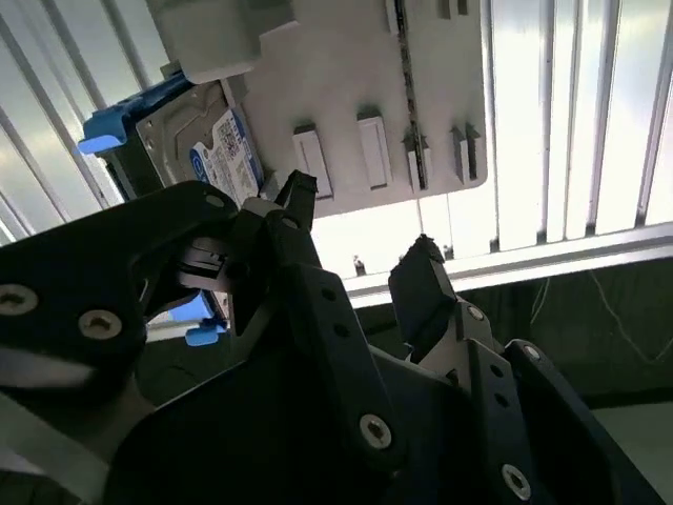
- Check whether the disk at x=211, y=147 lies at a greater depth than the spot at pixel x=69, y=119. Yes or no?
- No.
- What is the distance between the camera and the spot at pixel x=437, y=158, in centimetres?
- Around 31.3 cm.
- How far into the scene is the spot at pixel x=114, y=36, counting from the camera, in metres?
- 0.281 m or so.
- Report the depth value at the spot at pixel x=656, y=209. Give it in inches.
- 13.3 in or so.
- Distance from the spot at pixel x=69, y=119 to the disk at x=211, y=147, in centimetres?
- I get 16.6 cm.
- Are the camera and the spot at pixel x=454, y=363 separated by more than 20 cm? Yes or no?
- No.
